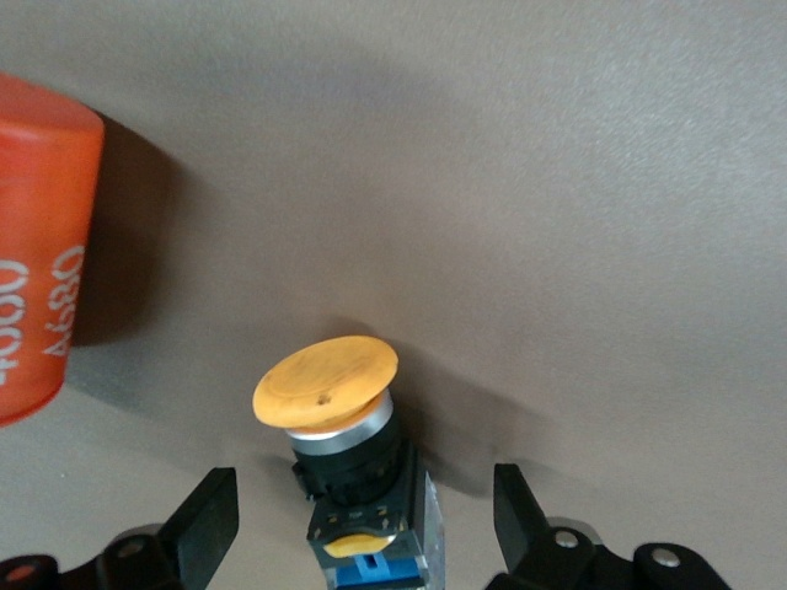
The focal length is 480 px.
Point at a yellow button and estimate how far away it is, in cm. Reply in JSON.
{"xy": [326, 381], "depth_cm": 12.1}
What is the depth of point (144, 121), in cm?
12.2
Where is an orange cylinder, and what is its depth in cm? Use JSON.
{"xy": [51, 134], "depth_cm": 9.8}
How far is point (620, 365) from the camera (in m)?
0.135
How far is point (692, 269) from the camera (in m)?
0.123
